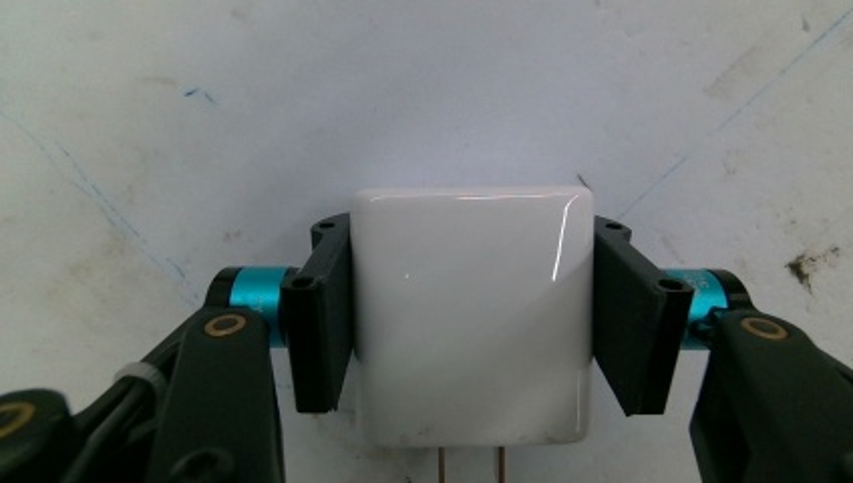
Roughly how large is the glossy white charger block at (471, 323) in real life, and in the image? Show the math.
Physical span ≈ 4.3 cm
Edge pixels: (471, 192), (471, 445)
Apparent span = 445 - 192 = 253 px
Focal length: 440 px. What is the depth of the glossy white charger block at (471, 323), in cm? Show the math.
Depth = focal length × physical span / apparent span = 440 × 4.3 / 253 = 7.5 cm
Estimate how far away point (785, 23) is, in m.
0.105
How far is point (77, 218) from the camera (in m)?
0.106
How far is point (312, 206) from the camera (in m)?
0.106
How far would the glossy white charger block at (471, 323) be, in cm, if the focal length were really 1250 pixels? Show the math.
Depth = focal length × physical span / apparent span = 1250 × 4.3 / 253 = 21.2 cm
